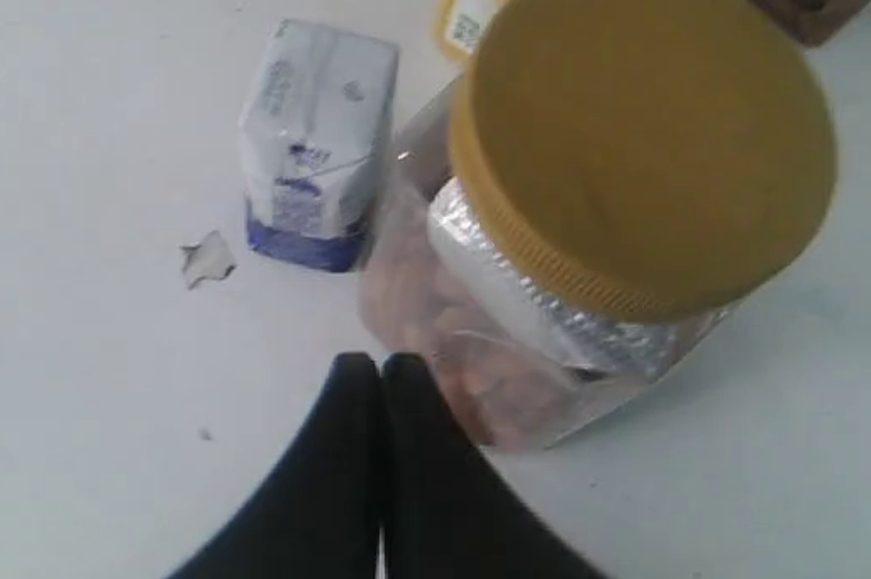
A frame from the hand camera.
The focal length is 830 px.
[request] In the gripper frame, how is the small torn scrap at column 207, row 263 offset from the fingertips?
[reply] 67 mm to the left, 73 mm down, 205 mm forward
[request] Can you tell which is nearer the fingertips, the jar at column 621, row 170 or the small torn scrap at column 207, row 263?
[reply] jar
